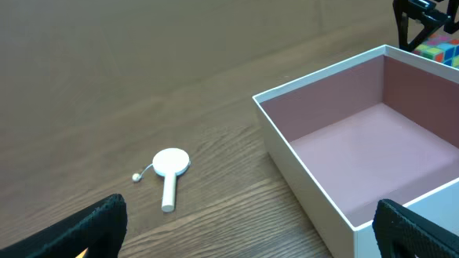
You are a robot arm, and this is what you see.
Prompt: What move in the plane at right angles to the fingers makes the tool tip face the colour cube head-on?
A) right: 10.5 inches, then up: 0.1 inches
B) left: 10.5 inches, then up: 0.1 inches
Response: A) right: 10.5 inches, then up: 0.1 inches

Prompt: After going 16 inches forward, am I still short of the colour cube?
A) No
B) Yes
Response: A) No

